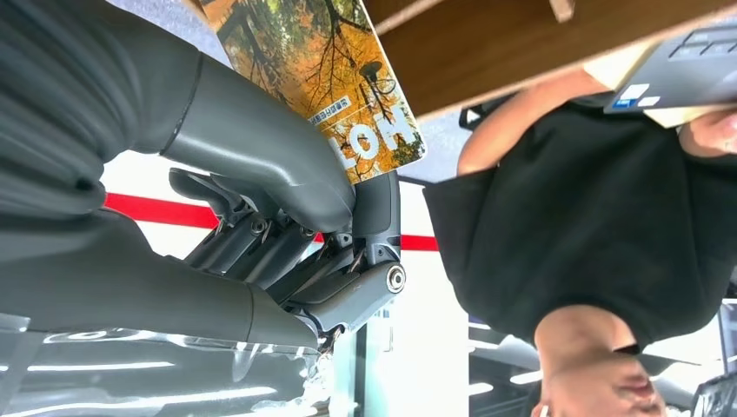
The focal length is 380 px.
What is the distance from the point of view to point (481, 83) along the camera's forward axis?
0.11 metres

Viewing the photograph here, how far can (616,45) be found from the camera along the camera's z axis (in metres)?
0.10

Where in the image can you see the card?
[322,78]

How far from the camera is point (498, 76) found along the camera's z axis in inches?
4.38
